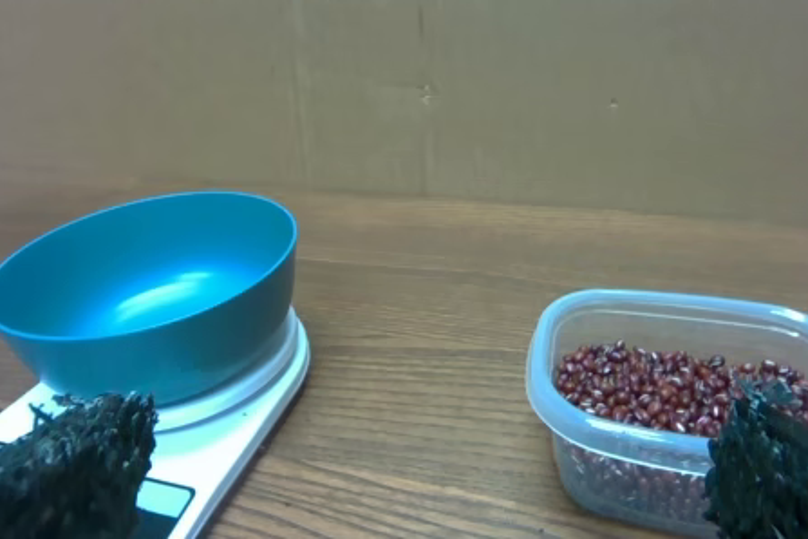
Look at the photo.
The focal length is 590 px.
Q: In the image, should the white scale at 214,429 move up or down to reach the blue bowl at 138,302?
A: Up
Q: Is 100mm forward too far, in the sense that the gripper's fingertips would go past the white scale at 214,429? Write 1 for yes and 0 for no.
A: 0
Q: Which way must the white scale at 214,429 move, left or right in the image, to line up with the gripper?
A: Right
